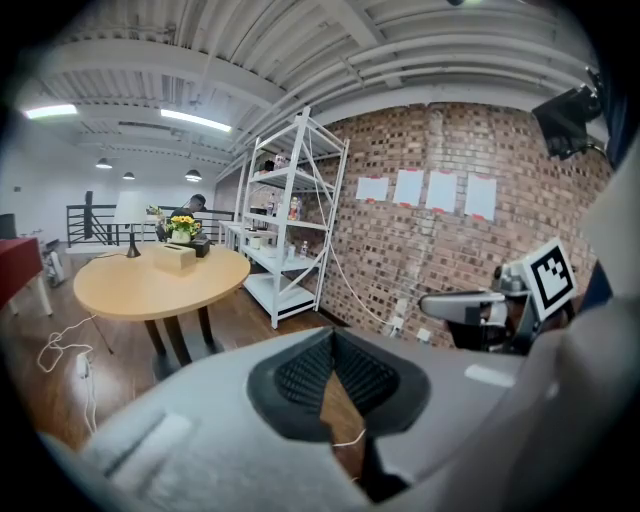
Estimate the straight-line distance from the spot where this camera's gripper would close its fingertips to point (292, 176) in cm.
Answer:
111.7

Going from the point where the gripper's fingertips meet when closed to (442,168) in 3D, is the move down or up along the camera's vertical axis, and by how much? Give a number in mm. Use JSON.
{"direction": "up", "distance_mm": 672}

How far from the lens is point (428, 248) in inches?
36.88

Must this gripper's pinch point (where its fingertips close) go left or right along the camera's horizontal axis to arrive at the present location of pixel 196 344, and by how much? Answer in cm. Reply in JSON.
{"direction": "left", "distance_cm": 95.4}

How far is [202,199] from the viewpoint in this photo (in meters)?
1.438

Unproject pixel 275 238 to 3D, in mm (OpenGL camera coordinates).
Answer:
(-717, 250, -2090)

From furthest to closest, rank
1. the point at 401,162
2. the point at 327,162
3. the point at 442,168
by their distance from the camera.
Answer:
the point at 327,162
the point at 401,162
the point at 442,168

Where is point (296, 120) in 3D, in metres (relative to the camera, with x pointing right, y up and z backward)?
(-0.228, 1.065, -0.937)

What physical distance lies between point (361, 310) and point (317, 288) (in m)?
0.524

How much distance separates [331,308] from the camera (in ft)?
5.023

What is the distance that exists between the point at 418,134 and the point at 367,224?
2.832 feet

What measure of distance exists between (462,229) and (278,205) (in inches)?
55.36

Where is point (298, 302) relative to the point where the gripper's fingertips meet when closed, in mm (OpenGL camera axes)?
(-280, -418, -1359)

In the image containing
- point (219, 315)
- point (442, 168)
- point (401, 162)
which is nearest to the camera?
point (442, 168)

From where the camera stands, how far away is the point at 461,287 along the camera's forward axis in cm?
79.4

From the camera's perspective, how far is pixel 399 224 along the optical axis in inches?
41.89

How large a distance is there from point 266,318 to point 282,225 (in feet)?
3.000

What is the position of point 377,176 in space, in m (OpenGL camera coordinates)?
(0.436, 0.670, -1.147)

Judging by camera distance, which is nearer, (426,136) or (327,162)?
(426,136)

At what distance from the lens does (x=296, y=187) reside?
1.695 metres

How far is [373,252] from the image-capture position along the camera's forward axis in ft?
3.989

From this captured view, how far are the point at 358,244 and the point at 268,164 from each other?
1.196 m

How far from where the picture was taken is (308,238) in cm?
172.2

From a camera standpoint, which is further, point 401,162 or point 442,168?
point 401,162

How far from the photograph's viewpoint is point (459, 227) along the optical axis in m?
0.792

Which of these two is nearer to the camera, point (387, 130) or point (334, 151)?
point (387, 130)

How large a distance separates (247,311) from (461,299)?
1.635m
